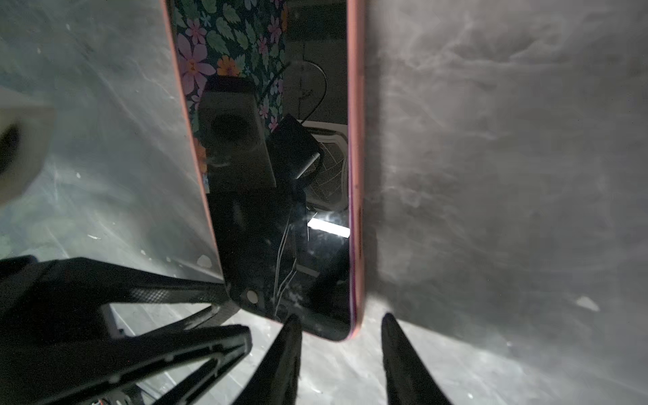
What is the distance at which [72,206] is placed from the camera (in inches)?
7.17

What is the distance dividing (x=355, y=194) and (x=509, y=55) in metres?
0.058

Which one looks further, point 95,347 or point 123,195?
point 123,195

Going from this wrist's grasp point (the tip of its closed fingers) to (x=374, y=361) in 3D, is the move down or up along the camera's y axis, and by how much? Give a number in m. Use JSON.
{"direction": "down", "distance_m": 0.029}

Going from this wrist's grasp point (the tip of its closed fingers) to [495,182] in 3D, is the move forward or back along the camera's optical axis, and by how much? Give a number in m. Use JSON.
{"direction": "back", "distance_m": 0.023}

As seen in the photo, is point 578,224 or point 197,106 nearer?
point 578,224

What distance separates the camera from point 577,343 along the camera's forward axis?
78mm

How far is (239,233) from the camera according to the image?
10.6 cm

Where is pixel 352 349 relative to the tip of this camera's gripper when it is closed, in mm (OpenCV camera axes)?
(8, 25, 24)

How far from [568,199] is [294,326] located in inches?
3.85

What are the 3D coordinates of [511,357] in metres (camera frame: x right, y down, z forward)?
(0.067, 0.059, 0.088)

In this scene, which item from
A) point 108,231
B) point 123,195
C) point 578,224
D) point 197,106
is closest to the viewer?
point 578,224

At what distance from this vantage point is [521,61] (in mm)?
61

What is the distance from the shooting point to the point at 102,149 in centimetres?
14.3

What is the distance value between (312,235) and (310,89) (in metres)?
0.053

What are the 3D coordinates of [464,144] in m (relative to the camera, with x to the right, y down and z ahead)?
(0.040, -0.015, 0.072)

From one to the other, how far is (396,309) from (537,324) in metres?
0.050

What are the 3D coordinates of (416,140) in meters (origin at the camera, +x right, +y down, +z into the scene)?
(0.026, -0.017, 0.076)

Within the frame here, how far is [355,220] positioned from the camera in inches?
3.44

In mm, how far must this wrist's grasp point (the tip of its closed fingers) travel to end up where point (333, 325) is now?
9

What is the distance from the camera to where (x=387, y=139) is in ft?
0.261

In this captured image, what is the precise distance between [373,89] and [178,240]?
0.478ft

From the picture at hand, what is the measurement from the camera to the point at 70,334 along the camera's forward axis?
0.308ft

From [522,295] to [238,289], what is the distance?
0.122 m

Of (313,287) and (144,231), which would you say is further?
(144,231)

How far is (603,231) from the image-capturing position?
0.066 metres

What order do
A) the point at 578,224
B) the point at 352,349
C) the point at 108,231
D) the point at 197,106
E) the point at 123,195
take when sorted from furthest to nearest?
the point at 108,231, the point at 123,195, the point at 352,349, the point at 197,106, the point at 578,224
